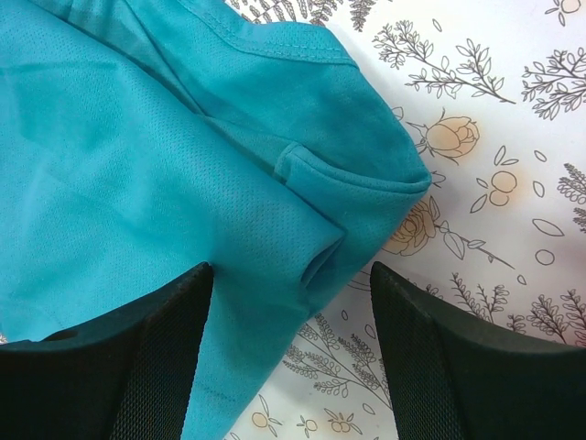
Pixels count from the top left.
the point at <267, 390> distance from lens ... 0.180 m
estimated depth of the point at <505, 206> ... 0.138 m
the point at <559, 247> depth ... 0.133 m
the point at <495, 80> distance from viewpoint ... 0.135 m
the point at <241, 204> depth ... 0.129 m
